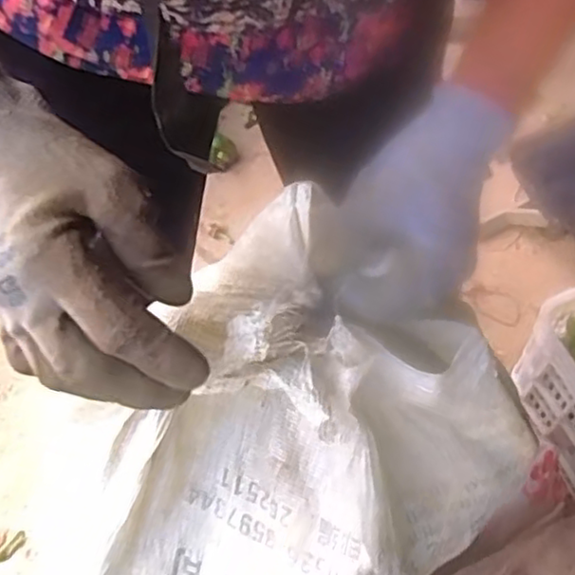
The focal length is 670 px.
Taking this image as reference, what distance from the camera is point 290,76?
1.650 feet

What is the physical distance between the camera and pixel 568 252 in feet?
3.916

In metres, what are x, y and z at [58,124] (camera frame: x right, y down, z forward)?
(-0.097, -0.069, 0.297)

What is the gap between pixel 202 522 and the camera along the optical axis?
1.537 ft

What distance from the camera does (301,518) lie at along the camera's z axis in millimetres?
445

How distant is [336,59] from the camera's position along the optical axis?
49.0cm

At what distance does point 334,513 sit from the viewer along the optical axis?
1.448 feet

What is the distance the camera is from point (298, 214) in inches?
14.56

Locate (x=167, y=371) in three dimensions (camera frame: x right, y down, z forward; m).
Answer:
(-0.049, 0.036, 0.281)

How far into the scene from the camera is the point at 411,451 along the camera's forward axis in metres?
0.424

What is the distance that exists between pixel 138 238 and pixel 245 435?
0.215m

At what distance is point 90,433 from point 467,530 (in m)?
0.755

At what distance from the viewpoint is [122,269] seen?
29.1cm

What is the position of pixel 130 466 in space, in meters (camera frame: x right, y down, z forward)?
(-0.096, 0.112, 0.419)

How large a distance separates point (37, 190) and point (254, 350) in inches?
4.70
